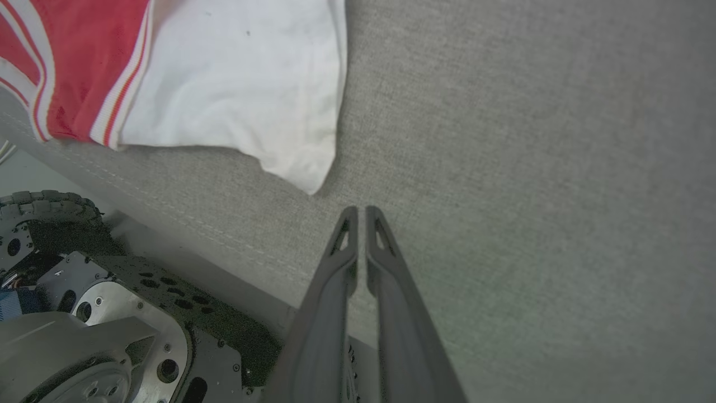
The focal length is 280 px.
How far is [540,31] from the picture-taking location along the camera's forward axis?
12.2 cm

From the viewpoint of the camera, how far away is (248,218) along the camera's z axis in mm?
168

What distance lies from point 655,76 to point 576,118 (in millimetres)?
39

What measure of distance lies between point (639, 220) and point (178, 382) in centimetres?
44.8

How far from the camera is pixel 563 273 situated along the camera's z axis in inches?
5.29

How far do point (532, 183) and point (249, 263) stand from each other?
6.73 inches

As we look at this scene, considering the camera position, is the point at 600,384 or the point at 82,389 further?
the point at 82,389

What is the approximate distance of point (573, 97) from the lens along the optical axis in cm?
12.5

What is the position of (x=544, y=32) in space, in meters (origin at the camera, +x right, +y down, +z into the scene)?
(0.087, -0.077, 0.122)

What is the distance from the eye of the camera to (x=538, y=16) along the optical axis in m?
0.123

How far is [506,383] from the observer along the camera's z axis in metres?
0.142

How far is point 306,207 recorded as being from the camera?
16.0cm

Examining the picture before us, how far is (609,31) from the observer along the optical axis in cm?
11.9

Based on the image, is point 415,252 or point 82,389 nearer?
point 415,252

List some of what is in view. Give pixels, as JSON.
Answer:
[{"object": "treaded wheel", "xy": [51, 201]}]

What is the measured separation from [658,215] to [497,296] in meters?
0.083

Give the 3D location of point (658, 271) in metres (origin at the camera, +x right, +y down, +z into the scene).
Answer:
(0.144, 0.035, 0.122)
